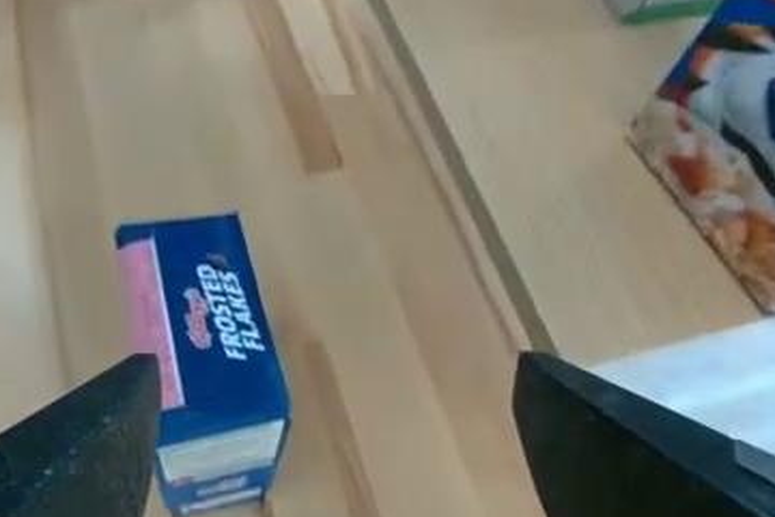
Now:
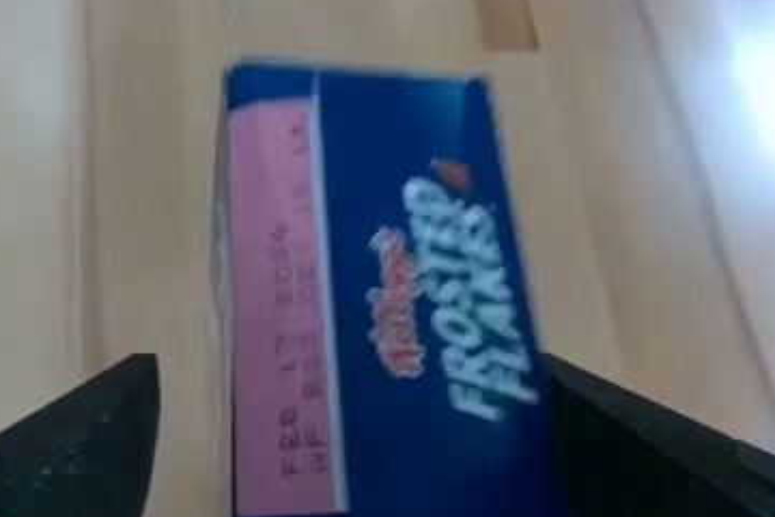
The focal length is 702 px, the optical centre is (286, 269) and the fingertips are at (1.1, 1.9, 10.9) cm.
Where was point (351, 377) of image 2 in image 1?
[180, 351]
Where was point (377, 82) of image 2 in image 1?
[181, 224]
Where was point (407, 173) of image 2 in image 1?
[197, 262]
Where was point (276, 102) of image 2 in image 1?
[136, 241]
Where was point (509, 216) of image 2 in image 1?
[252, 275]
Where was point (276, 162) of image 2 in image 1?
[138, 268]
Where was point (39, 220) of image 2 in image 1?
[22, 335]
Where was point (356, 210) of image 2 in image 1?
[175, 281]
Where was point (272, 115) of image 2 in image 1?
[135, 247]
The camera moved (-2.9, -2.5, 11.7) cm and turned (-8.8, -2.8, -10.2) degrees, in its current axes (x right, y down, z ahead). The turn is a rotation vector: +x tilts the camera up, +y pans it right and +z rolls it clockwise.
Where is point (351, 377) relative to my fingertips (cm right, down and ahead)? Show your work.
In image 1: (180, 351)
Lens distortion: small
With the camera's turn undone = (180, 351) rotated by (8.8, 2.8, 10.2) degrees = (212, 226)
Disparity in y = 226 - 377 = -151 px
Pixels from centre = 226 - 269 = -43 px
Depth = (focal length × move down - pixels from centre × move ahead) / disparity = (702 × (-2.5) - (-43) × 11.7) / (-151) = (-1755 - (-503.1)) / (-151) = -1251.9 / (-151) = 8.3 cm
Right of the camera = (x - centre x) × depth / focal length = (351 - 286) × 8.3 / 702 = 0.8 cm
Down from the camera = (y - centre y) × depth / focal length = (377 - 269) × 8.3 / 702 = 1.3 cm
From the fingertips = (right, down, depth) - fingertips = (0.8, 1.3, 8.3) - (1.1, 1.9, 10.9) = (-0.3, -0.6, -2.6) cm
Between the fingers? maybe
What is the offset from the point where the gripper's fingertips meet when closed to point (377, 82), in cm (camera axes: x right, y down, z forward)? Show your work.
In image 1: (181, 224)
Lens distortion: small
With the camera's turn undone = (181, 224) rotated by (8.8, 2.8, 10.2) degrees = (233, 100)
Disparity in x = 233 - 377 = -144 px
Pixels from centre = 233 - 286 = -53 px
Depth = (focal length × move right - pixels from centre × move ahead) / disparity = (702 × (-2.9) - (-53) × 11.7) / (-144) = (-2035.8 - (-620.1)) / (-144) = -1415.7 / (-144) = 9.8 cm
Right of the camera = (x - centre x) × depth / focal length = (377 - 286) × 9.8 / 702 = 1.3 cm
Down from the camera = (y - centre y) × depth / focal length = (82 - 269) × 9.8 / 702 = -2.6 cm
From the fingertips = (right, down, depth) - fingertips = (1.3, -2.6, 9.8) - (1.1, 1.9, 10.9) = (0.2, -4.5, -1.1) cm
Between the fingers? no
